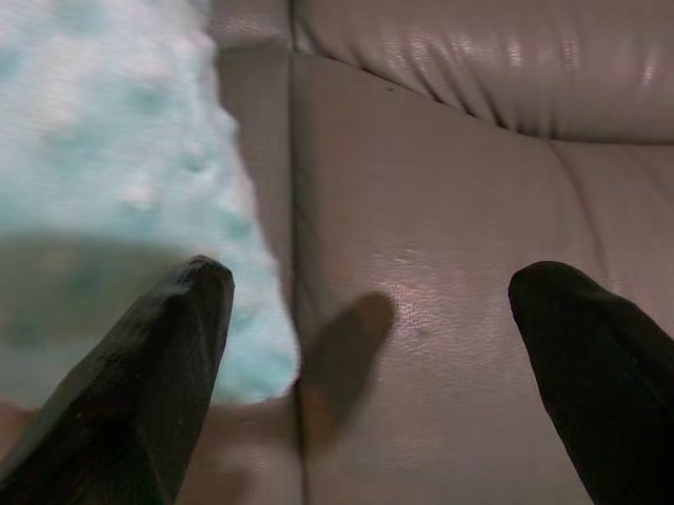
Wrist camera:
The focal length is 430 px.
| point (388, 192) depth value | 20.3 cm |
| Euclidean distance point (513, 45) to point (592, 387) | 23.7 cm |
| point (513, 45) or point (509, 240) farther away | point (513, 45) |
| camera range to point (473, 372) | 18.3 cm |
| real distance point (619, 201) to point (388, 192) | 13.4 cm |
| Euclidean distance point (509, 240) to point (314, 248) | 9.4 cm |
